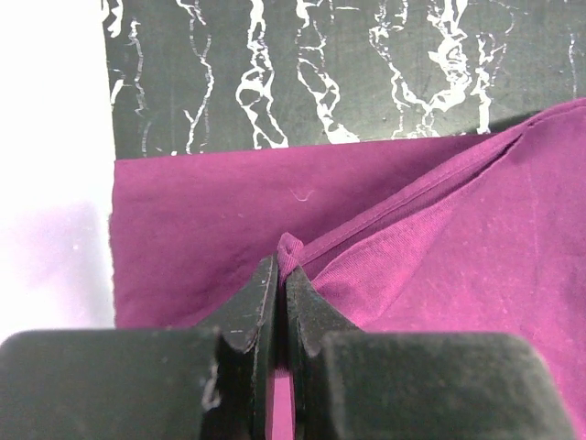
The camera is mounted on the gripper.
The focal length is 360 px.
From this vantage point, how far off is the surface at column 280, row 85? Roughly 26.2 centimeters.
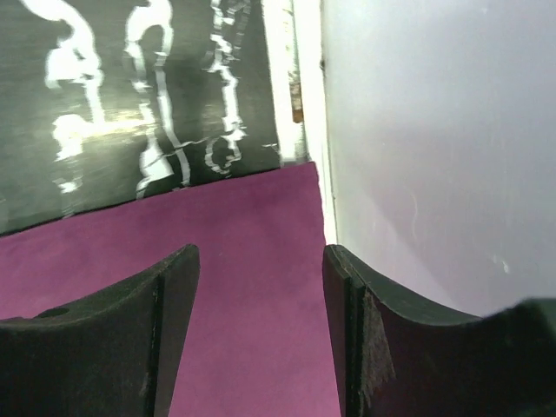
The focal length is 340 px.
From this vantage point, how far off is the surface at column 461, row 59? Roughly 13.8 centimeters.
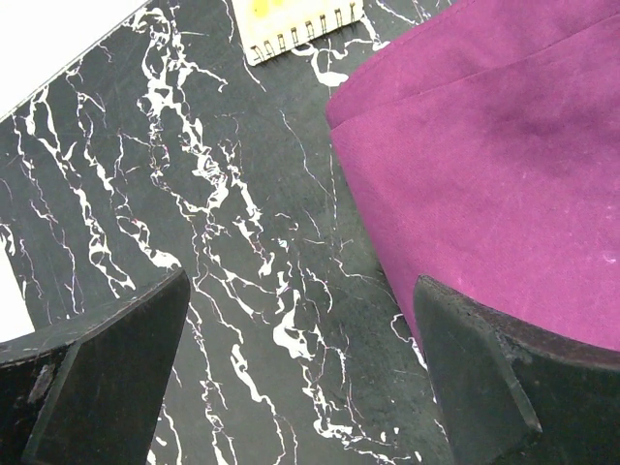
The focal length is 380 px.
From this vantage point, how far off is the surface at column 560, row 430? Roughly 6.4 centimeters.
